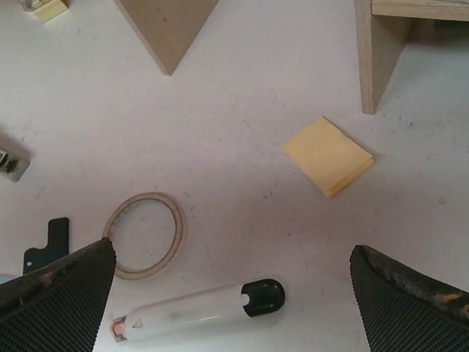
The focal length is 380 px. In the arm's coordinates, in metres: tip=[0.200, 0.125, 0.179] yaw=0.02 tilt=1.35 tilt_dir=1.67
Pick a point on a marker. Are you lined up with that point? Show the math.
Marker: pixel (200, 310)
Spot straight below the gripper: (306, 323)
Error right in the image ≈ -0.085 m
Error up in the image ≈ 0.012 m
Image right, in the arm's axes = (cos(yaw), sin(yaw)) = (cos(0.02), sin(0.02)) = (1.000, 0.020)
Image up, in the arm's axes = (-sin(yaw), cos(yaw)) = (-0.020, 1.000)
Move = error right × image right + error up × image up = -0.085 × (1.000, 0.020) + 0.012 × (-0.020, 1.000) = (-0.085, 0.010) m
New position = tip + move = (0.200, 0.125) + (-0.085, 0.010) = (0.115, 0.135) m
Distance to move = √((-0.085)² + 0.010²) = 0.086 m
Lined up (within 0.02 m)? 0.086 ≥ 0.02, so no
